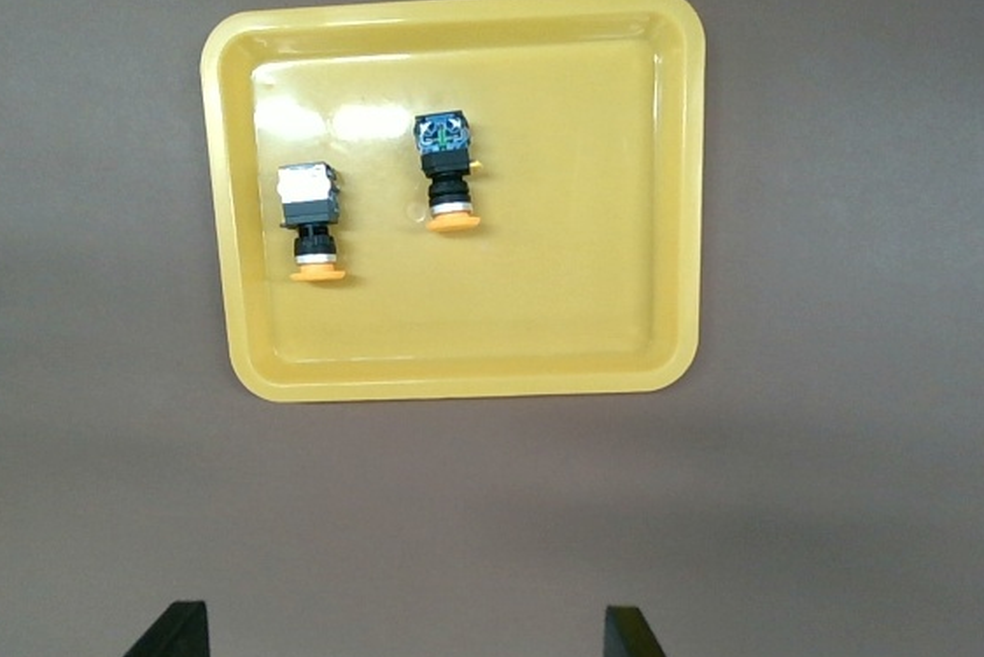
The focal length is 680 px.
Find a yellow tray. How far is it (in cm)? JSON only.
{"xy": [571, 291], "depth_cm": 50.1}
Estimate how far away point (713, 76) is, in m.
0.466
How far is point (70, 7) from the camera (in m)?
0.478
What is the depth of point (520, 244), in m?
0.495
